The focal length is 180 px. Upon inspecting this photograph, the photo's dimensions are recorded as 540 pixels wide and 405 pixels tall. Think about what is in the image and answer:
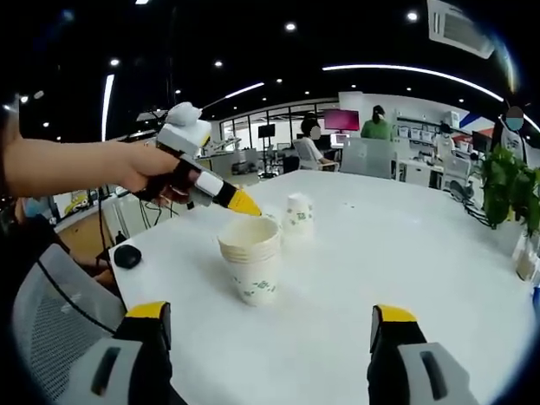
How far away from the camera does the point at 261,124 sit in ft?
17.436

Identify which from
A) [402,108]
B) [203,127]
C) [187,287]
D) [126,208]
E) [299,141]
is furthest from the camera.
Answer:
[402,108]

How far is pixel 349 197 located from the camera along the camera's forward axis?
0.630 m

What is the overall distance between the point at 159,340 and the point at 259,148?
561.3 centimetres

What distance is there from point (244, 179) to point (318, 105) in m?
3.234

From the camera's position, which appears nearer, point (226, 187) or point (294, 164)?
point (226, 187)

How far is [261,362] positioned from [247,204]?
20.5cm

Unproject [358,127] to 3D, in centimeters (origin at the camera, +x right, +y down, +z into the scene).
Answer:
(143.8, -125.5, 258.4)

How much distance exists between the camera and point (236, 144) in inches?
203.57

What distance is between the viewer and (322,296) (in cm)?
22.5

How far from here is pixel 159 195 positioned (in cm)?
23.2

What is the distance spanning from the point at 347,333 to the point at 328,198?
1.695 feet

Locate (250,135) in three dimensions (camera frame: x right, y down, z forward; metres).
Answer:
(-0.610, -2.077, 5.392)

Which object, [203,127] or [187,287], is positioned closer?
[203,127]

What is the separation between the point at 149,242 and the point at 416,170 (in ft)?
9.621

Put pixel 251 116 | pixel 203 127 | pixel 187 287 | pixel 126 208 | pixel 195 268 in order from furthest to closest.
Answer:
pixel 251 116 > pixel 126 208 > pixel 195 268 > pixel 187 287 > pixel 203 127

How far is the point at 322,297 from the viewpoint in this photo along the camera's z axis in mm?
224

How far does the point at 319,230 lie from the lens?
41.6 centimetres

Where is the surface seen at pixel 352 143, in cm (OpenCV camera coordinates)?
(72.5, -53.6, 145.2)

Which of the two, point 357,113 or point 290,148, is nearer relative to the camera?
point 357,113

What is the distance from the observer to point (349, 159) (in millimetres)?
1476

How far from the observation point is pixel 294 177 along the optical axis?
1028 millimetres

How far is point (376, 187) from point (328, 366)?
0.809 metres
